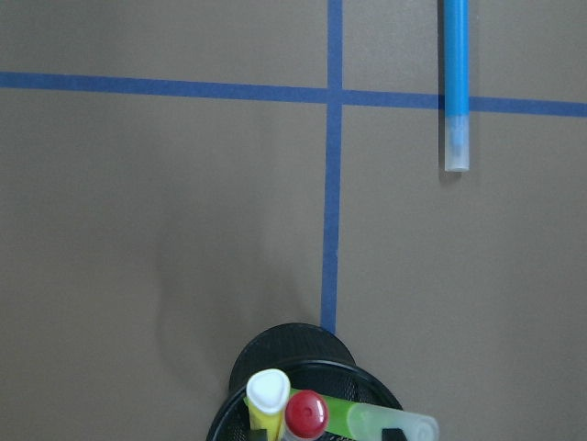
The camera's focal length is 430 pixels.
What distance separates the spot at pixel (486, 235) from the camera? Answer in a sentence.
Along the camera's viewing axis, the spot at pixel (486, 235) is 28.5 cm out.
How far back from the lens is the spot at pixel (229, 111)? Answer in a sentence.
The image puts the spot at pixel (229, 111) at a depth of 27.6 cm.
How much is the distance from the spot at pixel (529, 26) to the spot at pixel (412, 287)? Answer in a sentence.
The direct distance between the spot at pixel (529, 26) and the spot at pixel (412, 287) works out to 19.8 cm.
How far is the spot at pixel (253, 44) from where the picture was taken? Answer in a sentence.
Measured from the camera, the spot at pixel (253, 44) is 27.9 cm away.
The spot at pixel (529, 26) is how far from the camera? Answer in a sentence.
The estimated depth of the spot at pixel (529, 26) from the camera is 29.4 cm.
